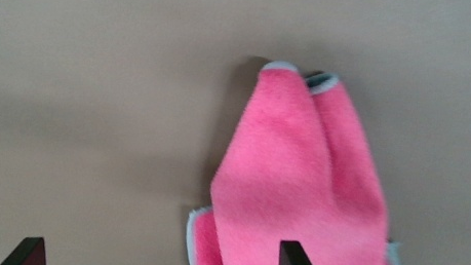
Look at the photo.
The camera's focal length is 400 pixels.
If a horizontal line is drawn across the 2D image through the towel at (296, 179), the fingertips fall below it.
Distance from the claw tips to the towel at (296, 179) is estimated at 0.129 meters.
